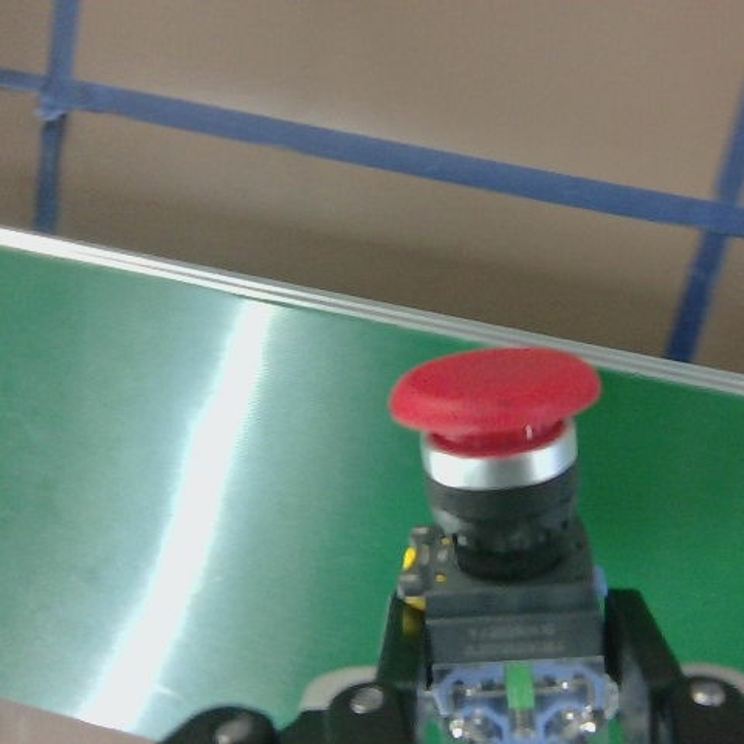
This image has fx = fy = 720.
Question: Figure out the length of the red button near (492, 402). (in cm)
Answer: 4

